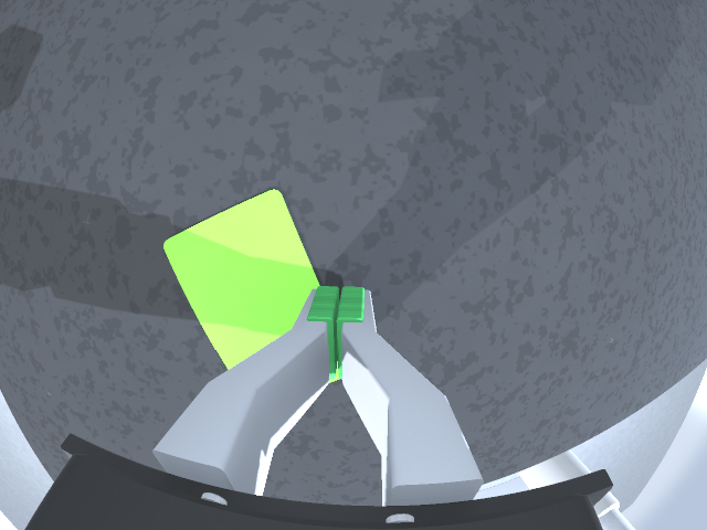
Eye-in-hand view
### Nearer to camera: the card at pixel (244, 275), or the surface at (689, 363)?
the card at pixel (244, 275)

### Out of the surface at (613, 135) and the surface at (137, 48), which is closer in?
the surface at (137, 48)

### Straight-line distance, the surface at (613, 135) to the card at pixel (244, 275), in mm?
211 mm

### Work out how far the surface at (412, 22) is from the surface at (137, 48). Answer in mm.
120 mm

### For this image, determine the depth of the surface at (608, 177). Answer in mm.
135 mm

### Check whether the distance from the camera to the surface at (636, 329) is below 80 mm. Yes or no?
no

